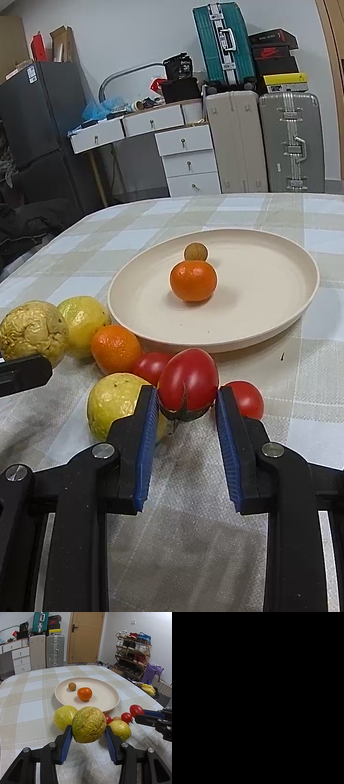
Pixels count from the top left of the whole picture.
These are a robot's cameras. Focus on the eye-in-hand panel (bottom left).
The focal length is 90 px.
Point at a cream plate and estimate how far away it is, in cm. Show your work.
Position in the image: (102, 706)
Edges: (54, 690), (119, 698)
Size in the image = √((119 − 54)² + (698 − 690)²) = 65 px
True size ≈ 23.9 cm
Depth = focal length × true size / size in the image = 90 × 23.9 / 65 = 33.1 cm
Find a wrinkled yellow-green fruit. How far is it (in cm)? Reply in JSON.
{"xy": [89, 724], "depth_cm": 10.7}
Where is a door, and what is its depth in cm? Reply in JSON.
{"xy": [85, 637], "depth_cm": 266.2}
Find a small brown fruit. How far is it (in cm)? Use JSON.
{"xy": [71, 686], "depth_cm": 34.6}
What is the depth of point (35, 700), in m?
0.290
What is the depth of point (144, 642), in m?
1.330
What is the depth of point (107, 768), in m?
0.150
